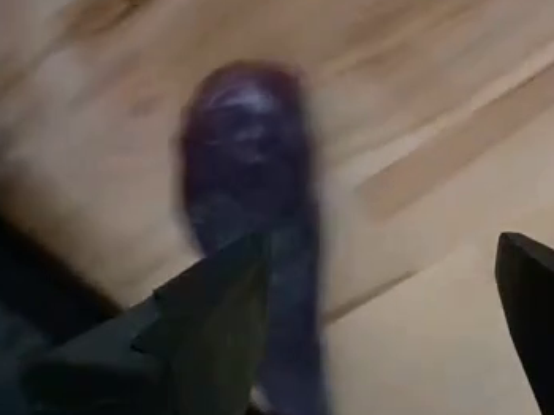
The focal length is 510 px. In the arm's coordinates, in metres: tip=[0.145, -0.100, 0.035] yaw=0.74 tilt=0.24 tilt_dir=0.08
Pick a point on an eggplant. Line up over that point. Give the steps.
Eggplant: pixel (247, 149)
Spot straight below the gripper: (345, 141)
Error right in the picture ≈ -0.031 m
Error up in the picture ≈ 0.002 m
Picture right, in the arm's axes = (cos(yaw), sin(yaw)) = (cos(0.74), sin(0.74)) = (0.738, 0.674)
Picture up, in the arm's axes = (-sin(yaw), cos(yaw)) = (-0.674, 0.738)
Move = error right × picture right + error up × picture up = -0.031 × (0.738, 0.674) + 0.002 × (-0.674, 0.738) = (-0.024, -0.019) m
Target = tip + move = (0.145, -0.100) + (-0.024, -0.019) = (0.121, -0.119) m
Distance to move = √((-0.024)² + (-0.019)²) = 0.031 m
Lined up before the move (within 0.02 m)? 0.031 ≥ 0.02, so no
